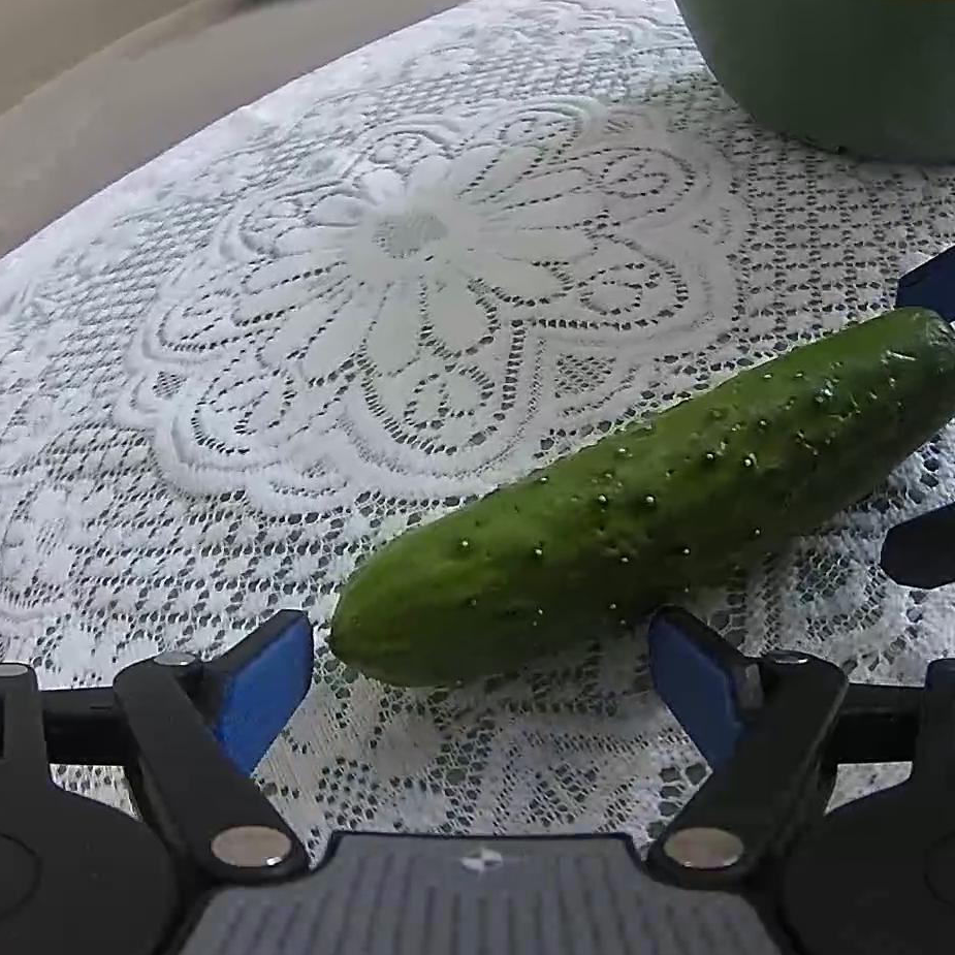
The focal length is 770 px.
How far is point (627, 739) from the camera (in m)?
0.151
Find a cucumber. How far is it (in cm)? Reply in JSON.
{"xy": [570, 553], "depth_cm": 13.9}
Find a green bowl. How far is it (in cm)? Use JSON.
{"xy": [926, 78], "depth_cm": 20.5}
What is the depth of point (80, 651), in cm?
20.3
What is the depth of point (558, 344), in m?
0.236
